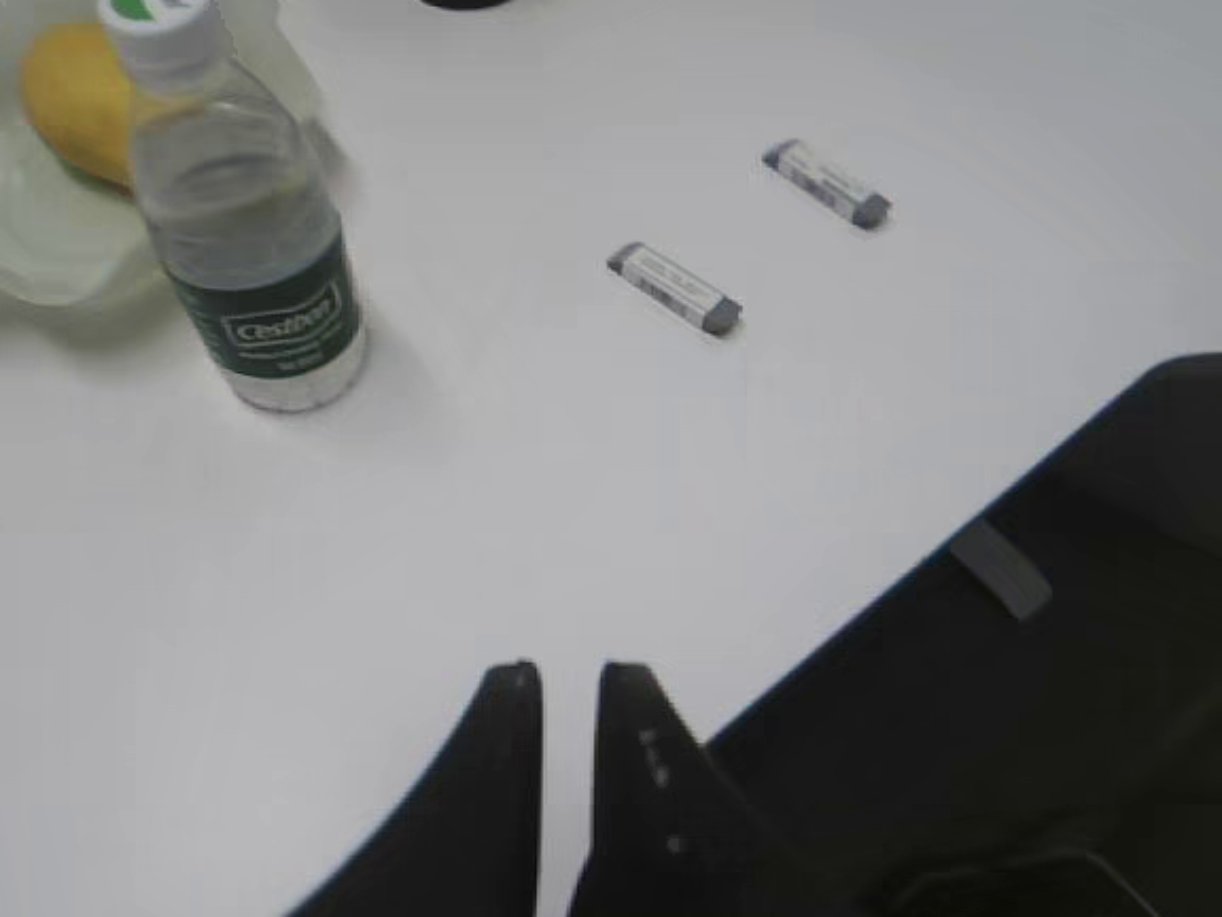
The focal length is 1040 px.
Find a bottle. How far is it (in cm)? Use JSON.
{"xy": [242, 221], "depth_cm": 33.6}
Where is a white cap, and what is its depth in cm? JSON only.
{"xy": [168, 32], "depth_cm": 28.6}
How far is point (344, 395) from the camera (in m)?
0.43
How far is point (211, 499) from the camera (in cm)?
40.1
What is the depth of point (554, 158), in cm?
49.4
